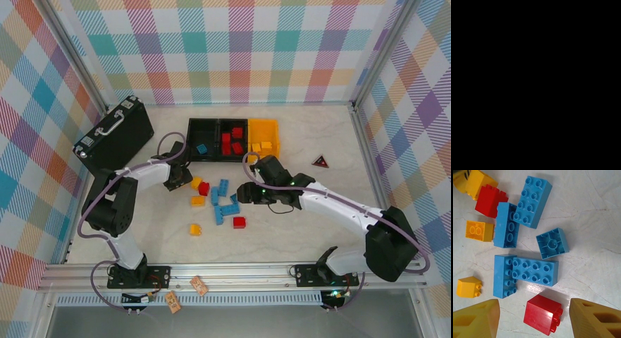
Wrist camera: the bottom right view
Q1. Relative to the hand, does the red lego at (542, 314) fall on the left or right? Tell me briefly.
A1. Right for the red lego at (542, 314).

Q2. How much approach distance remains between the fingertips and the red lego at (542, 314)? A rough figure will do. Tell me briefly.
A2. Approx. 5 centimeters.

